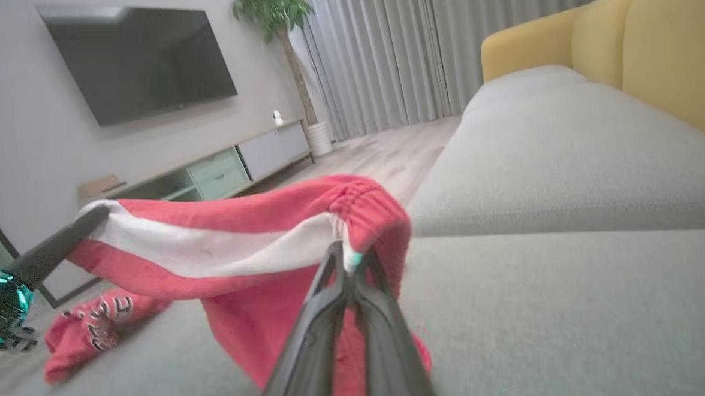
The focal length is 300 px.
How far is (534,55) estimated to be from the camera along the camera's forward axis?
226.3 centimetres

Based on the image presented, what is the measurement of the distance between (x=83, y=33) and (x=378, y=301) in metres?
2.600

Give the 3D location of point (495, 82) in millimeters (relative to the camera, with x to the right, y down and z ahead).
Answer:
(943, -757, 2023)

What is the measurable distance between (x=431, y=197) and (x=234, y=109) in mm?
2689

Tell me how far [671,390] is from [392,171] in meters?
1.984

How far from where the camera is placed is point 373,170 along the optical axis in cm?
228.4

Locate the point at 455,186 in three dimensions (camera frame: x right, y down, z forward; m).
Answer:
(0.208, -0.022, 0.601)

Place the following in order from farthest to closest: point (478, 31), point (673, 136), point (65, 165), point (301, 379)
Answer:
point (478, 31)
point (65, 165)
point (673, 136)
point (301, 379)

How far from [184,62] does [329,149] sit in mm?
1678

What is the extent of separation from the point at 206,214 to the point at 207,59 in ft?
9.388

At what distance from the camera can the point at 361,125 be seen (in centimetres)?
405.4

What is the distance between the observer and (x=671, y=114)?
0.756m

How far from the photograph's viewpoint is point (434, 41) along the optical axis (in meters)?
3.325

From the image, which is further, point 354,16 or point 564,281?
point 354,16

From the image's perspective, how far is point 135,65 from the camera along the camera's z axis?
2.040 meters

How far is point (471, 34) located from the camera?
315.0cm

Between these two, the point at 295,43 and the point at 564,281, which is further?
the point at 295,43

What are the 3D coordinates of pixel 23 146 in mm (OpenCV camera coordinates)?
(-1821, -292, 1548)

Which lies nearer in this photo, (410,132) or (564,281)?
(564,281)

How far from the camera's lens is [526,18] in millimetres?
2913

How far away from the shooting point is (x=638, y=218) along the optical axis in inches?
15.98

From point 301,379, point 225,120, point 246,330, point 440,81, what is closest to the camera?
point 301,379

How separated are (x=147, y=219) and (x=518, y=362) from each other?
0.298 metres
